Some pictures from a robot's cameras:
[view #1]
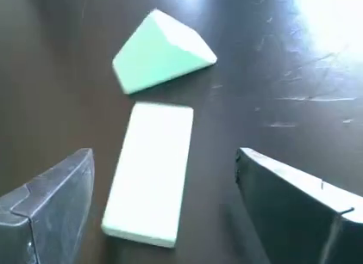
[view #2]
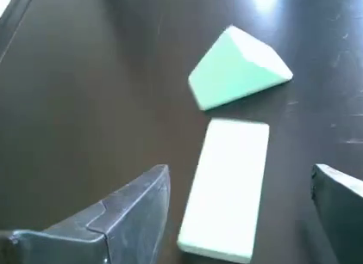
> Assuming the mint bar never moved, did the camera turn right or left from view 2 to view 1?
Right.
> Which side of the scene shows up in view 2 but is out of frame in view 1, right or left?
Left.
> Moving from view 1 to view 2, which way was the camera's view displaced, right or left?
Left.
